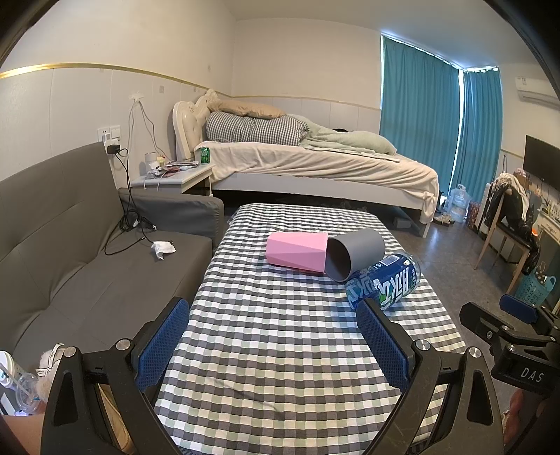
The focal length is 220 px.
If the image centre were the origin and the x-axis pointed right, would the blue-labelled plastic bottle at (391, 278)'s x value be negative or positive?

Positive

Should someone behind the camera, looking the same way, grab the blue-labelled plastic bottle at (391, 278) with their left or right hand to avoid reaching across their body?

Right

